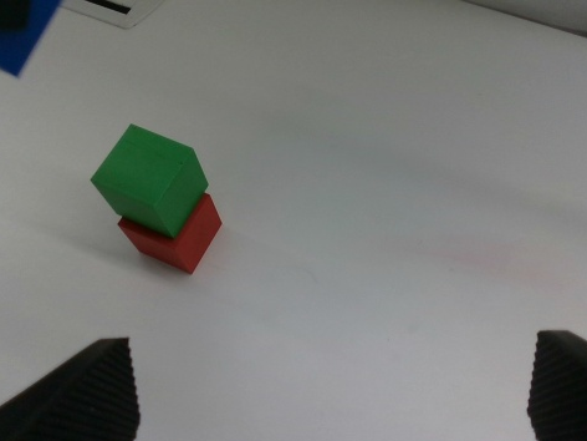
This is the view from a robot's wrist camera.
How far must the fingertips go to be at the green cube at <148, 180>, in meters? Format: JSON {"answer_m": 0.291}
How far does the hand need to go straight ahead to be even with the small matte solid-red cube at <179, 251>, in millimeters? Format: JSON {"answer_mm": 283}
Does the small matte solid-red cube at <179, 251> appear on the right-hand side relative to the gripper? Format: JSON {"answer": false}
